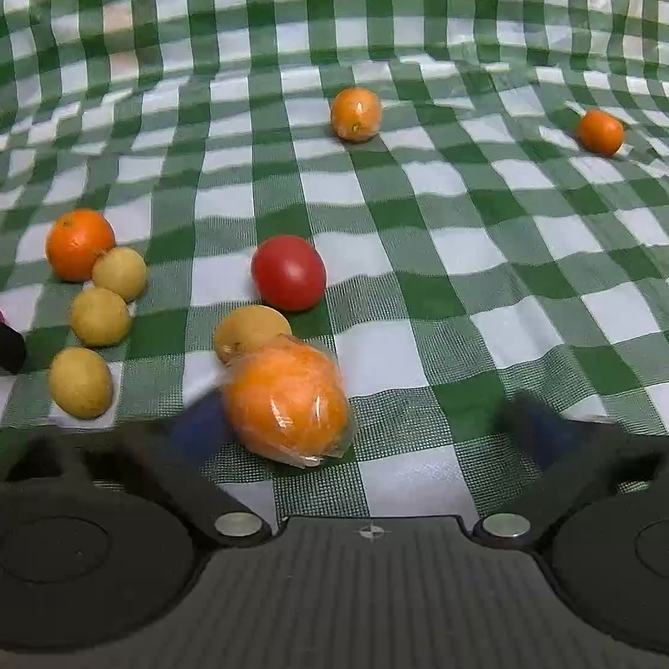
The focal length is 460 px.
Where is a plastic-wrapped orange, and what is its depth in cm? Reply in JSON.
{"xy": [287, 406], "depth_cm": 12.2}
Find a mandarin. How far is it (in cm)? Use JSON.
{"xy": [81, 233], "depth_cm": 19.1}
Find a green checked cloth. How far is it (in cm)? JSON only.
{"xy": [128, 50], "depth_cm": 38.1}
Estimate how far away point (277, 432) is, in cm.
12.1
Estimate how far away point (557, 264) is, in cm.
21.4
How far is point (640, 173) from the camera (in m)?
0.280
